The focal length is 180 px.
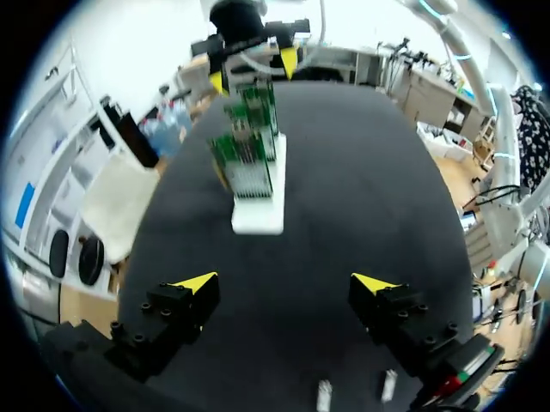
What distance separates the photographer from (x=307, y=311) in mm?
207

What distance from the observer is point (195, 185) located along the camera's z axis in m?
0.34

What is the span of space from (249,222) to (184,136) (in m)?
1.86

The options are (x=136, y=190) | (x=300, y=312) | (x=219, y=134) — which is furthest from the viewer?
(x=136, y=190)

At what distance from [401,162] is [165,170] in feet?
1.83

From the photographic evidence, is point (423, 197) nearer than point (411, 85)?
Yes

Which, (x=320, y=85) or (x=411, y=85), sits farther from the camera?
(x=411, y=85)

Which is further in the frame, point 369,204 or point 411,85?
point 411,85

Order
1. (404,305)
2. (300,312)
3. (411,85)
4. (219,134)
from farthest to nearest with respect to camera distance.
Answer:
(411,85) → (219,134) → (300,312) → (404,305)

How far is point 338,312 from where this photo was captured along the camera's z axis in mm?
202

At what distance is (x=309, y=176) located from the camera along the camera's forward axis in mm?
323

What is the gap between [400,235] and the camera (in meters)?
0.25

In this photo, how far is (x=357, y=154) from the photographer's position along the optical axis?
0.35m

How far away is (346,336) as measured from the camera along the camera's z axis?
18.2cm

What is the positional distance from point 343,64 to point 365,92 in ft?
6.79

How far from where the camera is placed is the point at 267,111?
0.22 meters

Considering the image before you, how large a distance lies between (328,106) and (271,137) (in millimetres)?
334

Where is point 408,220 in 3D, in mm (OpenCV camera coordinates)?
(218, 18, 260)

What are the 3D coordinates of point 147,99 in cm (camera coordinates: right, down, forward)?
(-172.5, -139.7, 147.8)

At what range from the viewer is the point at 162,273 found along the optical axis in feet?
0.79

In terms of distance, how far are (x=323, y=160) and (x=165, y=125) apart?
5.653 feet

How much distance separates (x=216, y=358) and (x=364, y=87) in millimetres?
931

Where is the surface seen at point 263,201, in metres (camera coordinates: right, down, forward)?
(-0.029, -0.013, 0.264)
